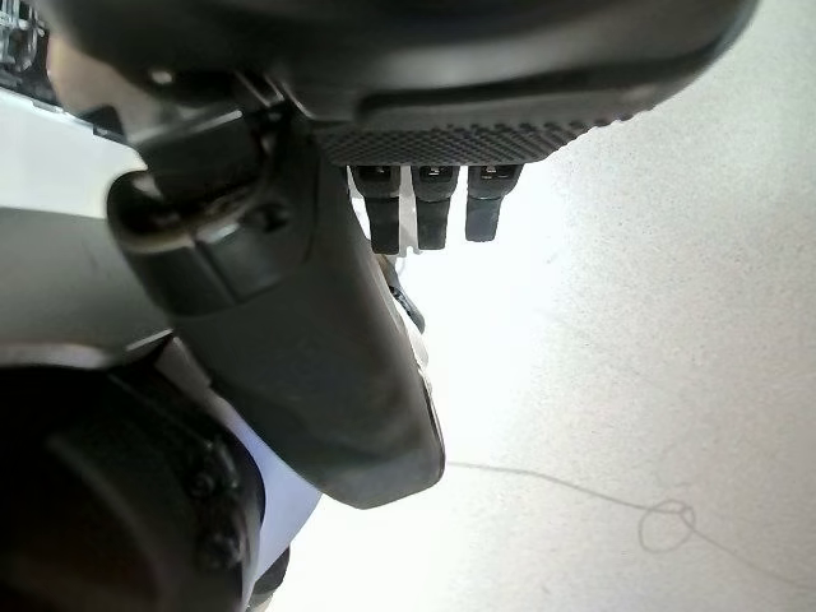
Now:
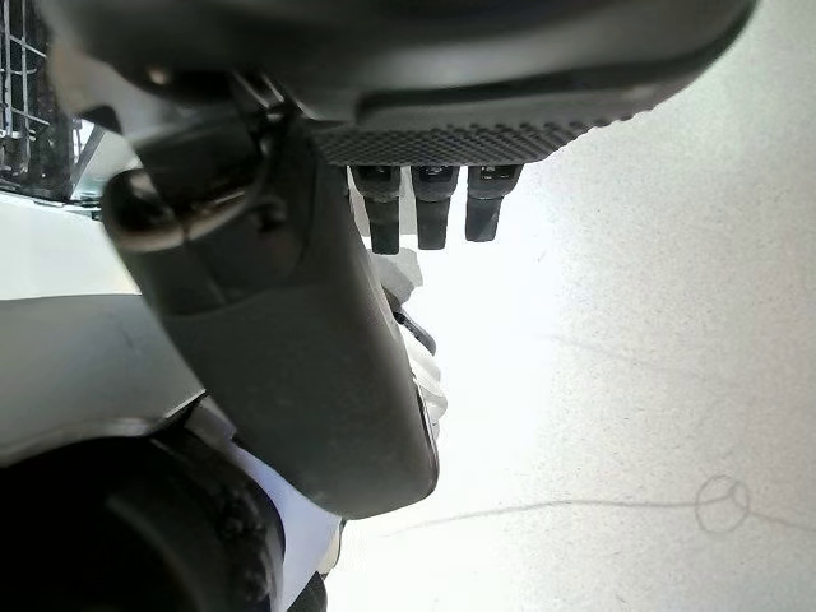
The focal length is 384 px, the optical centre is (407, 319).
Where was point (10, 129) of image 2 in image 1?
[17, 18]
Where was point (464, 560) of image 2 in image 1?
[413, 527]
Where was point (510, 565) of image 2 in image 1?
[454, 540]
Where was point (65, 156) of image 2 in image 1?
hidden
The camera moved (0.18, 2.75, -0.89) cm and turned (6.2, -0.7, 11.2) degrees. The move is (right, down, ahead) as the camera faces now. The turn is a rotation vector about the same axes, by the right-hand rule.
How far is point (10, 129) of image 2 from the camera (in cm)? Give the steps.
Match in image 1: (17, 18)
Lens distortion: too large to triangulate
Depth by eye ≈ 39.3 cm
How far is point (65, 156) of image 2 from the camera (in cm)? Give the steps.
Match in image 1: hidden, so can't triangulate
Depth by eye ≈ 41.0 cm
